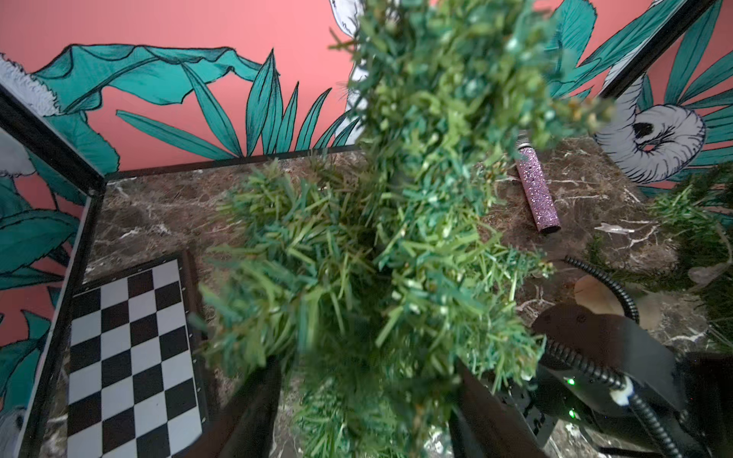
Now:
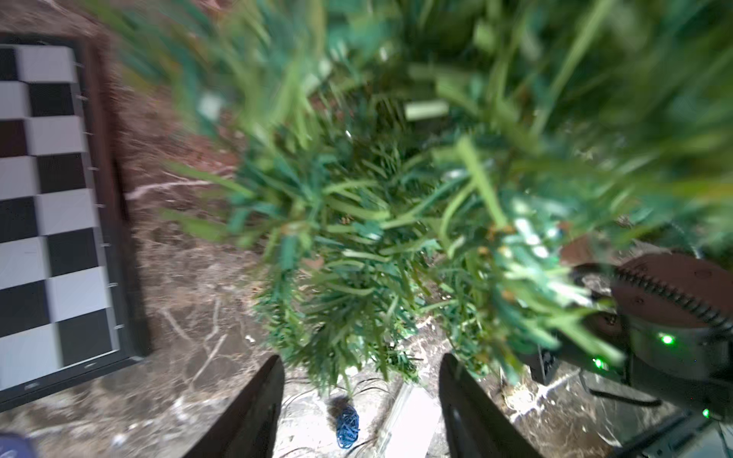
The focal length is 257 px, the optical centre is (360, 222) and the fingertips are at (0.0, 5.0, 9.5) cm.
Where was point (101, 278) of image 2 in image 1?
[198, 415]
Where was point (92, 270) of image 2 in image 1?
[191, 410]
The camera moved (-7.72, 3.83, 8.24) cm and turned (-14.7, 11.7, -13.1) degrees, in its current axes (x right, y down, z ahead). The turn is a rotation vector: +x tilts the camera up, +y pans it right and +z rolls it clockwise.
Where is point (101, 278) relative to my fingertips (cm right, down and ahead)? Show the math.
In image 1: (198, 415)
Lens distortion: small, but non-square pixels can throw off triangulation
Estimated depth ≈ 20.6 cm
Right of the camera ≈ -20.8 cm
Down from the camera ≈ 4.3 cm
From the fingertips = (right, down, depth) - fingertips = (-20.8, 4.3, 20.6) - (0.0, 5.0, 9.5) = (-20.8, -0.7, 11.1) cm
Would closing now pinch that exact spot? no
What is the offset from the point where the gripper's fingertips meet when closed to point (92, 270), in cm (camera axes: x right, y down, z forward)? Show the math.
In image 1: (191, 410)
Lens distortion: small, but non-square pixels can throw off triangulation
Estimated depth ≈ 20.5 cm
Right of the camera ≈ -21.4 cm
Down from the camera ≈ 3.6 cm
From the fingertips = (right, down, depth) - fingertips = (-21.4, 3.6, 20.5) - (0.0, 5.0, 9.5) = (-21.4, -1.4, 11.0) cm
Would closing now pinch that exact spot? no
